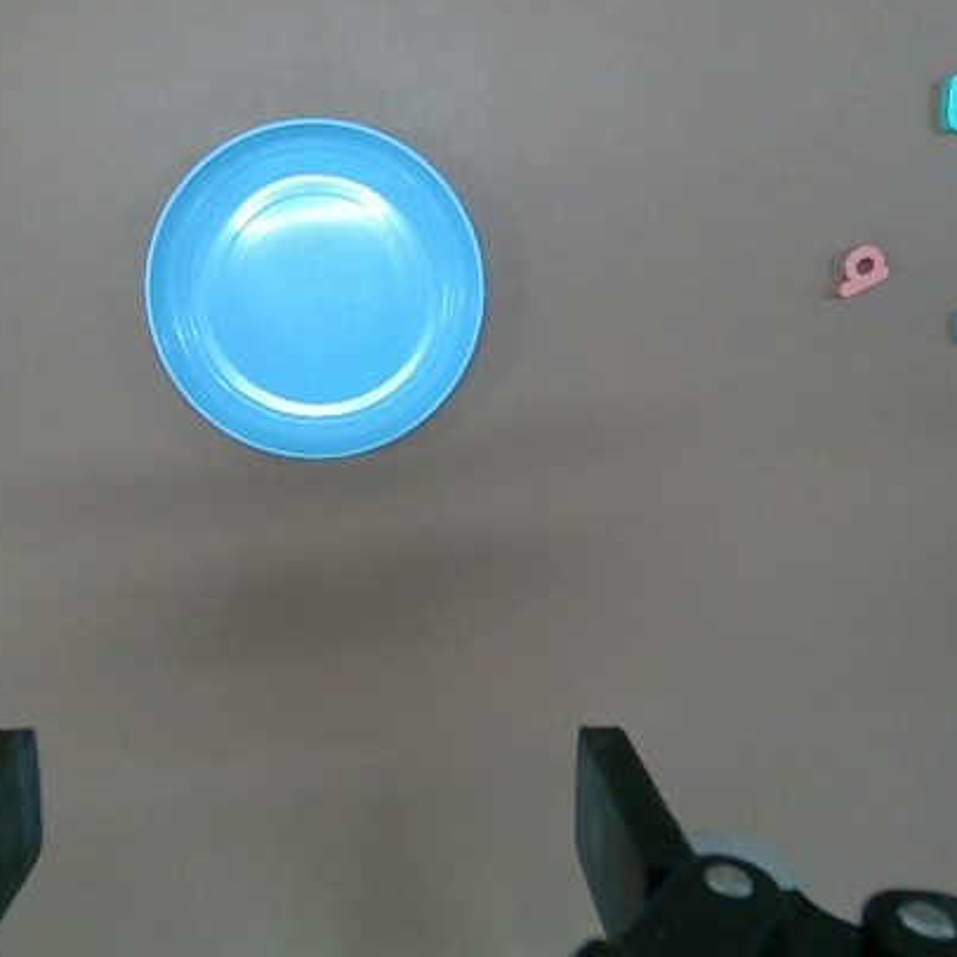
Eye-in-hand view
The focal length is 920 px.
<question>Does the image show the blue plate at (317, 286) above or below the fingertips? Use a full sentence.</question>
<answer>The blue plate at (317, 286) appears above the fingertips in the image.</answer>
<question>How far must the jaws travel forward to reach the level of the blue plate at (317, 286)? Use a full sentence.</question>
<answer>In the gripper's forward direction, the gap from the tips to the blue plate at (317, 286) measures 39.2 cm.</answer>
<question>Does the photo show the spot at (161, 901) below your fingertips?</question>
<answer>Yes.</answer>
